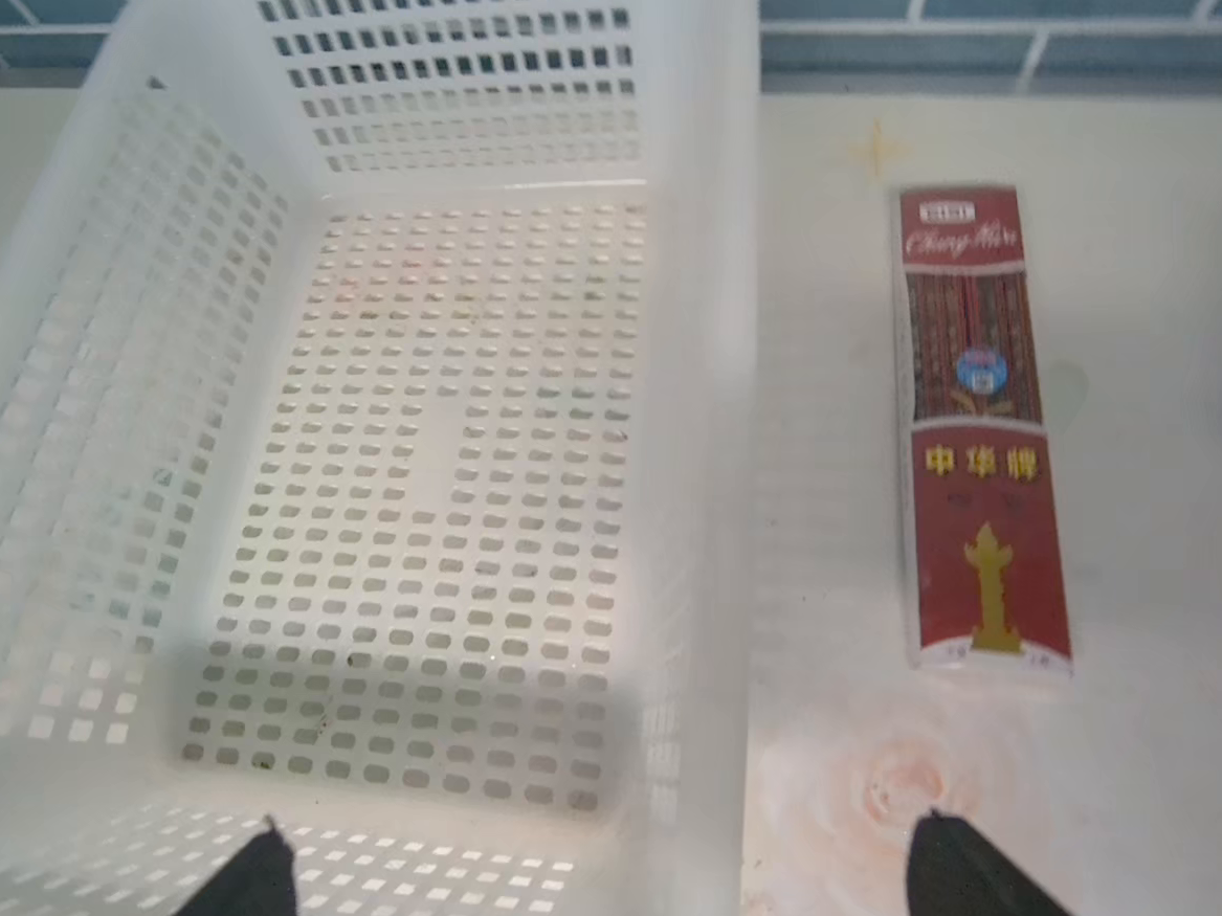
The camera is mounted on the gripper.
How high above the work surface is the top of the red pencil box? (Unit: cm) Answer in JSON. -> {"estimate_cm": 1.9}
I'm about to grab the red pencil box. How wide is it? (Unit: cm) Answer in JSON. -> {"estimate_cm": 5.2}
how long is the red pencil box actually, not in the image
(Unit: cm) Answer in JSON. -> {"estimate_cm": 19.2}
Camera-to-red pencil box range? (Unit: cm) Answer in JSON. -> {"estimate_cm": 24.8}
